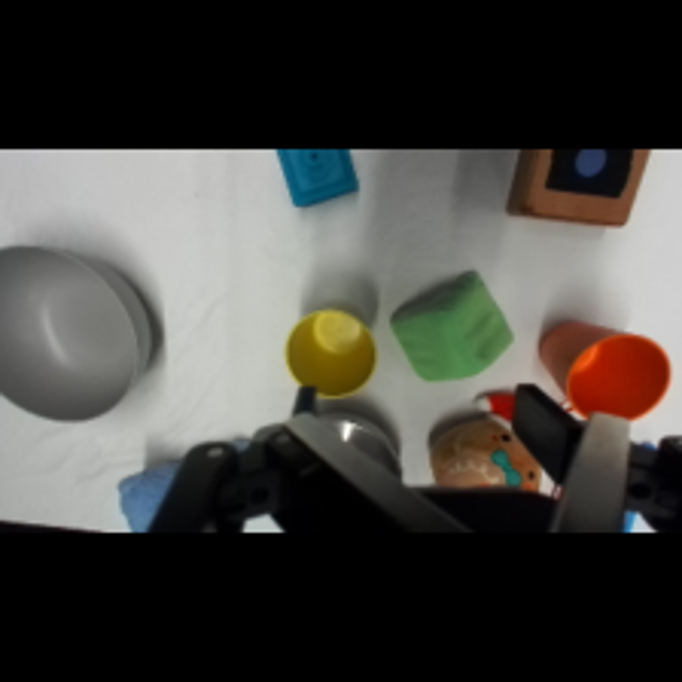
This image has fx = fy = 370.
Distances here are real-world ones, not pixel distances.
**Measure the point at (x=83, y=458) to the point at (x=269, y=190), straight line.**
around 402 millimetres

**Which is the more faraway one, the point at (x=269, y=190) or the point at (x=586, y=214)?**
the point at (x=269, y=190)

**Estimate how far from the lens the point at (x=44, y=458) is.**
around 466 millimetres

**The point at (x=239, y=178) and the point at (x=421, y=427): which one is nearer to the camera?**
the point at (x=239, y=178)

